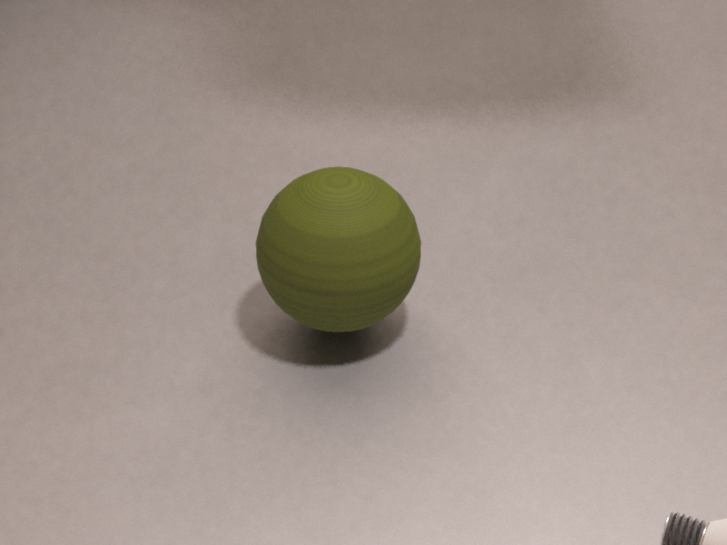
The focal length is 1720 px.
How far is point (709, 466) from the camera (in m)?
0.544
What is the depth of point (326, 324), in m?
0.579
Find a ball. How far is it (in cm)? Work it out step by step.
Position in the image: (338, 249)
Edge pixels: (256, 249), (420, 249)
Apparent size = 420 - 256 = 164 px
Physical size: about 5.5 cm
Depth = focal length * physical size / apparent size = 1720 * 5.5 / 164 = 57.7 cm
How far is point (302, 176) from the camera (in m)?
0.584
